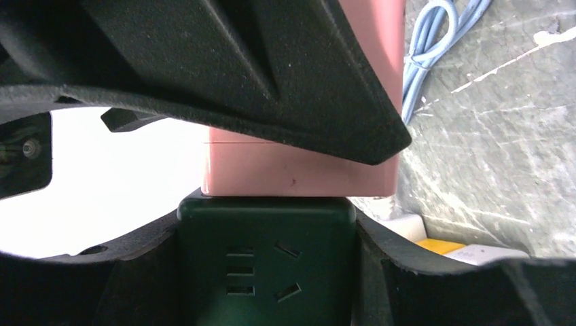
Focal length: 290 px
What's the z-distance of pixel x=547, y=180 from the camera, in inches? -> 9.6 inches
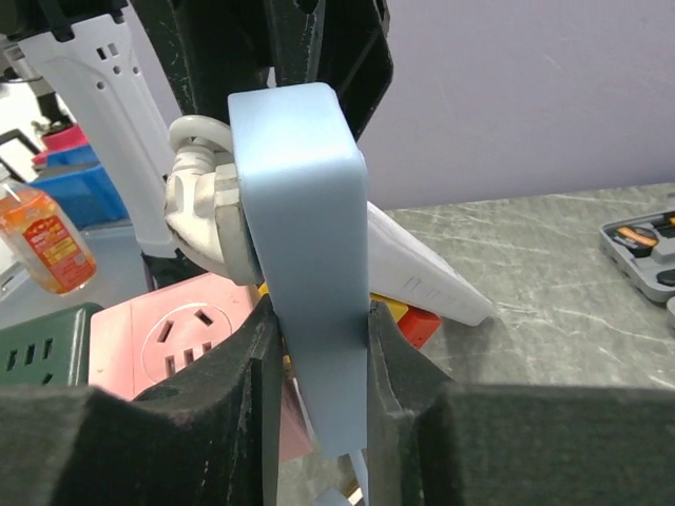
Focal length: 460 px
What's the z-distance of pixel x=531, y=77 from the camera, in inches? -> 22.4 inches
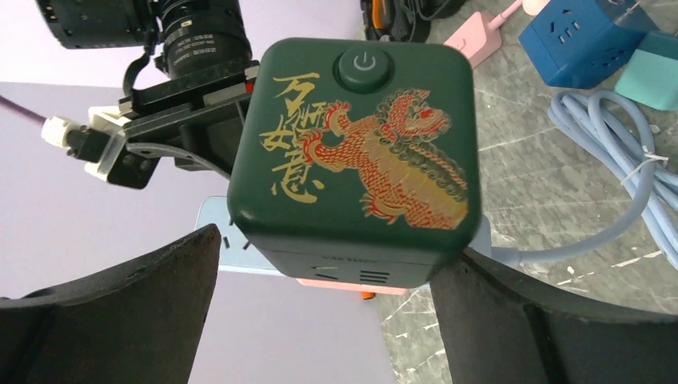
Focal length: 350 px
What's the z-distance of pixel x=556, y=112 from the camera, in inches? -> 12.2 inches
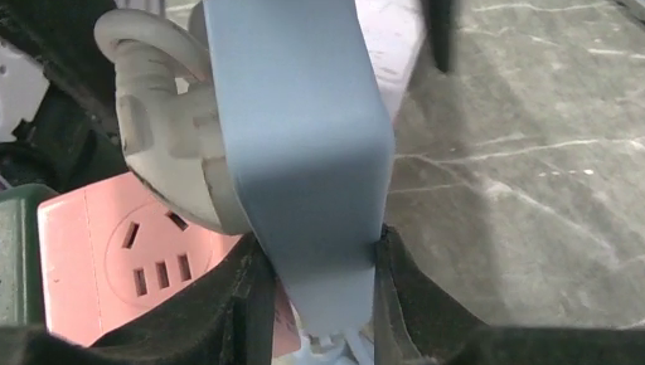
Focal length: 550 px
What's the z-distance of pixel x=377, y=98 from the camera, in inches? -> 3.6 inches
